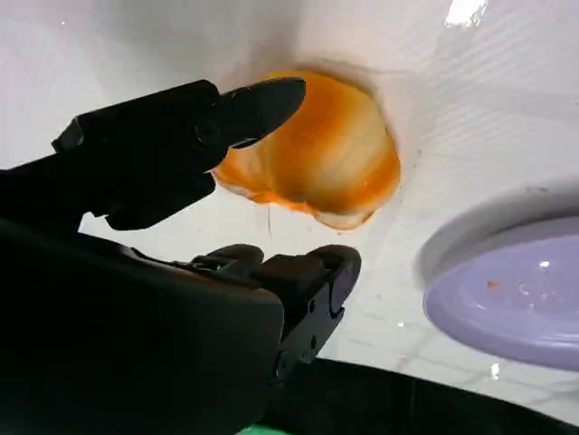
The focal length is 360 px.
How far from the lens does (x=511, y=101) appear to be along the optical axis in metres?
0.16

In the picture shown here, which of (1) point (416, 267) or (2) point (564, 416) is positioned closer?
(1) point (416, 267)

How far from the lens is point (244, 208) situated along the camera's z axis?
27.3 centimetres

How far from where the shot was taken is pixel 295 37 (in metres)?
0.17

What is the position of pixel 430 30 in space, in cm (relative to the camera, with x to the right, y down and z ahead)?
(5.9, -8.1, 14.8)

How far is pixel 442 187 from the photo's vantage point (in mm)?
204

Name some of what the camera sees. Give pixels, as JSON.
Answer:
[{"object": "roll", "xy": [317, 154]}]

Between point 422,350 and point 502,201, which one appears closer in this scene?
point 502,201

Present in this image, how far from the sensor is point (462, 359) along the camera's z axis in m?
0.40

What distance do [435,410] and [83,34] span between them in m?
0.81

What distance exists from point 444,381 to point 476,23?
46.5 centimetres

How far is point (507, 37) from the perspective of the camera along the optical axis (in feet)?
0.47

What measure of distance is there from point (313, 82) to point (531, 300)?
225mm

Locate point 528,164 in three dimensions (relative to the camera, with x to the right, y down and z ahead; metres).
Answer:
(0.121, -0.029, 0.178)

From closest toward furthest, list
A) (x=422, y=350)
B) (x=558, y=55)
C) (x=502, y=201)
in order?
(x=558, y=55) < (x=502, y=201) < (x=422, y=350)

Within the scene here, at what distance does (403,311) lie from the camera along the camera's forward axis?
0.33m

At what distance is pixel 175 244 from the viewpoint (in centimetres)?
34.5

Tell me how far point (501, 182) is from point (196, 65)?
0.18 m
